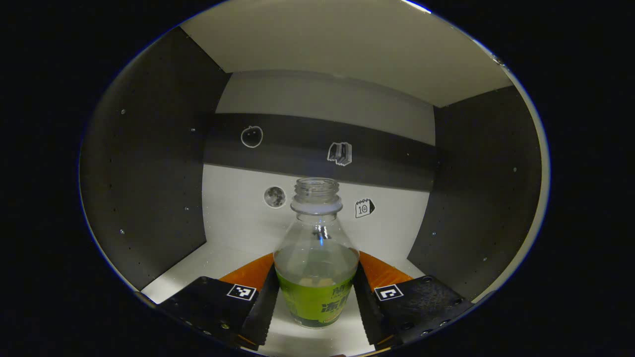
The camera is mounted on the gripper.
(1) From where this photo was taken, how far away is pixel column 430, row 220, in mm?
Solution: 293 mm
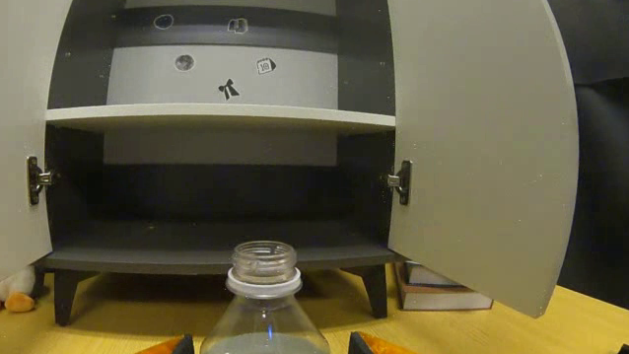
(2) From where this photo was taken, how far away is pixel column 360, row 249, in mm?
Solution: 424 mm
